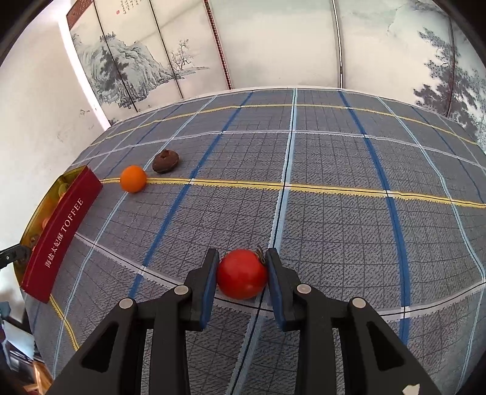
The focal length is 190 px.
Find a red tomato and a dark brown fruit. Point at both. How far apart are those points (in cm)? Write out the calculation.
Red tomato: at (242, 275), depth: about 9.6 cm
Dark brown fruit: at (166, 161), depth: about 22.1 cm
Gap in the image plane: about 13.5 cm
Depth gap = 22.1 - 9.6 = 12.5 cm
Straight-line distance = sqrt(gap in the image plane^2 + depth gap^2) = sqrt(13.5^2 + 12.5^2) = 18.4 cm
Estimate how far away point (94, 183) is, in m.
0.241
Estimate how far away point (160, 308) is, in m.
0.061
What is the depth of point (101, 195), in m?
0.245
